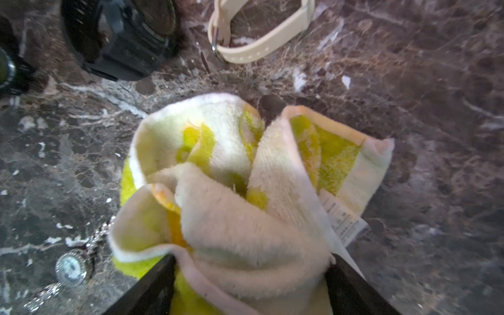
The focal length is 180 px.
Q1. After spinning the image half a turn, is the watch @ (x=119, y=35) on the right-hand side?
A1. Yes

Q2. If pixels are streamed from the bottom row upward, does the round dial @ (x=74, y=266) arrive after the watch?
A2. No

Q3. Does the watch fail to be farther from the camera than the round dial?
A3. Yes

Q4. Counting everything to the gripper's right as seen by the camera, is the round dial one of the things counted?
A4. No

